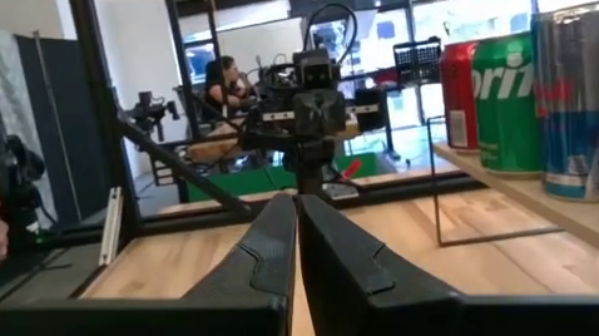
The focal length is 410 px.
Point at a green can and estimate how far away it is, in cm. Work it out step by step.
Pixel: (508, 123)
Edges: (499, 37), (512, 173)
Apparent size = sqrt((512 - 499)^2 + (173 - 37)^2) = 137 px
True size ≈ 11.5 cm
Depth = focal length * true size / apparent size = 410 * 11.5 / 137 = 34.4 cm
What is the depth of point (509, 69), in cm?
32.8
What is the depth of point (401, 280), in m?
0.063
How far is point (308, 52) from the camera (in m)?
0.635
